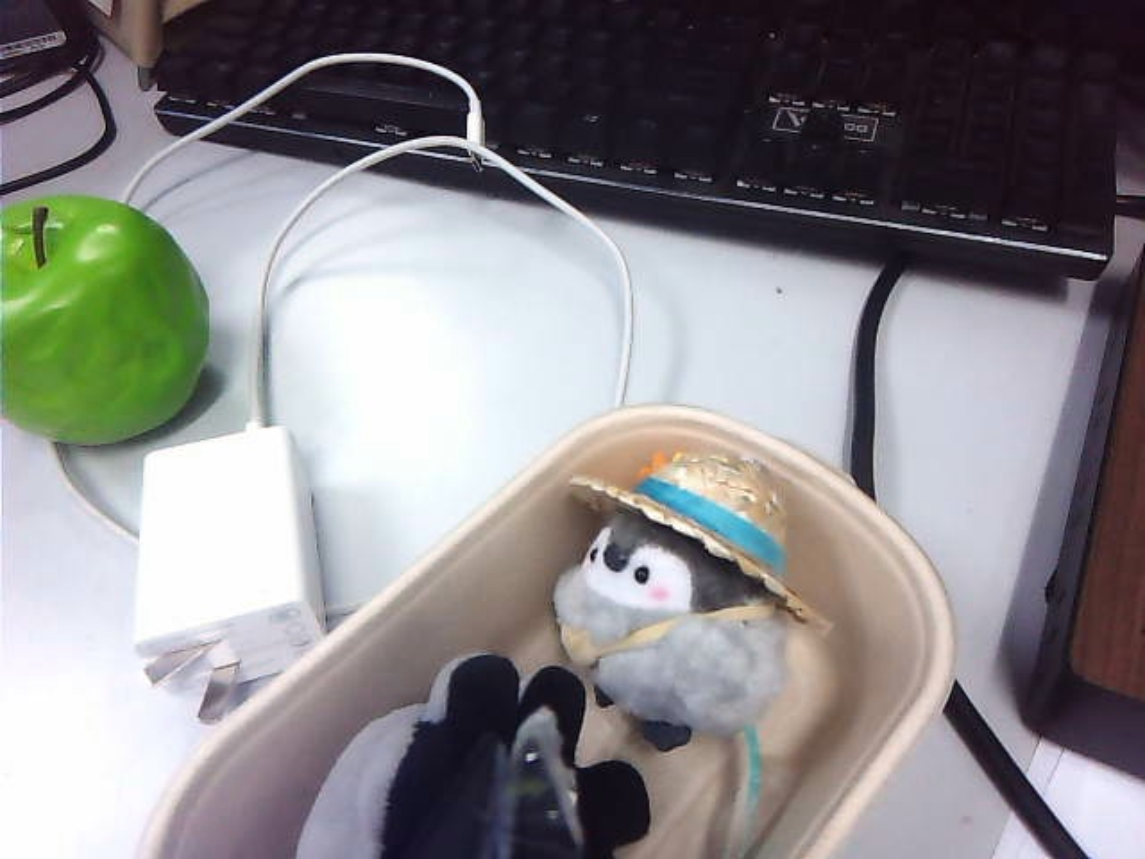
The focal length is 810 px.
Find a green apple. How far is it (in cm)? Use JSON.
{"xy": [101, 294], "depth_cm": 24.7}
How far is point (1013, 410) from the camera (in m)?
0.288
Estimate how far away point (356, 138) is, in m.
0.375
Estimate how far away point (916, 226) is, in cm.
30.9
